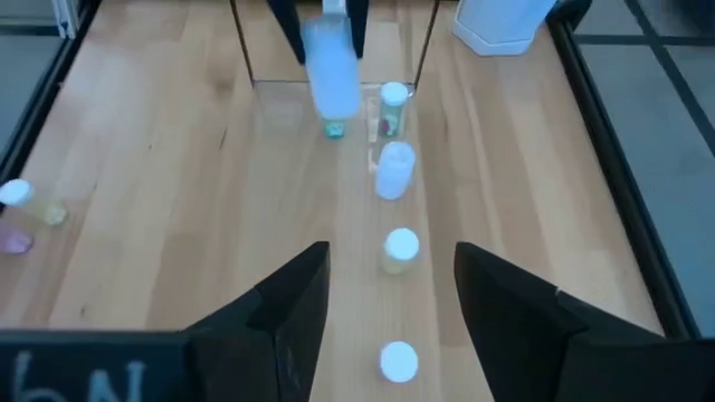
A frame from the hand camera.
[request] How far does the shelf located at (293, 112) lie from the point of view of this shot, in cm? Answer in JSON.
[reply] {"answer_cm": 42.8}
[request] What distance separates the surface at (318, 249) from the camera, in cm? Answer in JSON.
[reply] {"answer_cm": 10.1}
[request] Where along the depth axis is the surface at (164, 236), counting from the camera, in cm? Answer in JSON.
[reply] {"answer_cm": 39.7}
